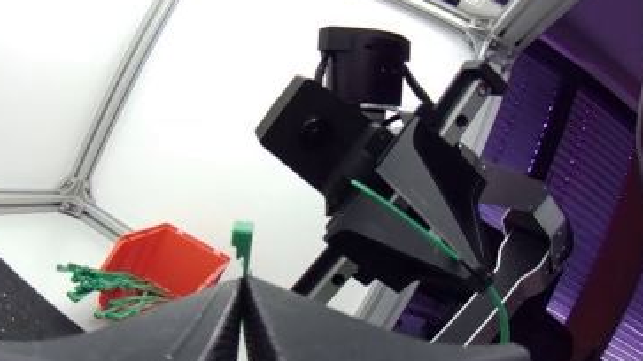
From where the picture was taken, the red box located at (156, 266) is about 27 in away.
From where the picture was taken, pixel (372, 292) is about 30 in away.
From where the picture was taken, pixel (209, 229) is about 32 in away.
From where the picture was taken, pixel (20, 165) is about 25 in away.
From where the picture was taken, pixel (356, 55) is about 10 in away.
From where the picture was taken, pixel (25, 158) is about 25 in away.
